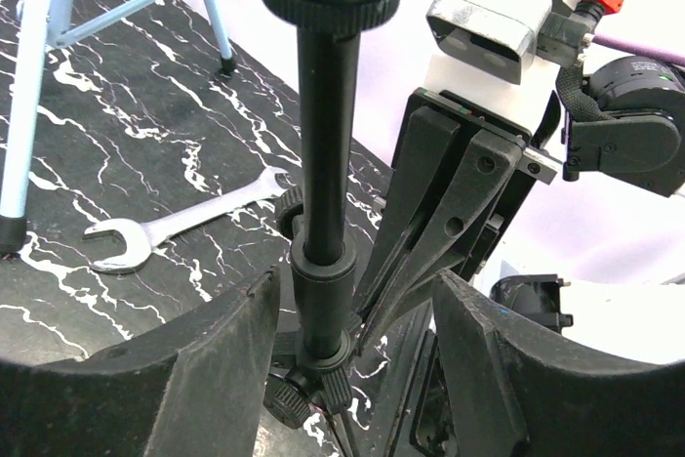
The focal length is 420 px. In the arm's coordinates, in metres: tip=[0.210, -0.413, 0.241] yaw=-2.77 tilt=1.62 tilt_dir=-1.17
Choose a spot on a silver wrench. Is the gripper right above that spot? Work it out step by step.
Silver wrench: at (142, 236)
Going straight down, the gripper lands at: (179, 440)
Gap right in the image ≈ -0.074 m
Gap up in the image ≈ 0.141 m
Image right, in the arm's axes = (cos(yaw), sin(yaw)) = (cos(-2.77), sin(-2.77)) = (-0.932, -0.363)
Image up, in the arm's axes = (-sin(yaw), cos(yaw)) = (0.363, -0.932)
Move = gap right · image right + gap up · image up = -0.074 · (-0.932, -0.363) + 0.141 · (0.363, -0.932) = (0.120, -0.105) m
New position = tip + move = (0.210, -0.413) + (0.120, -0.105) = (0.330, -0.518) m
Length of the move = √(0.120² + (-0.105)²) = 0.159 m
Lined up (within 0.02 m)? 0.159 ≥ 0.02, so no
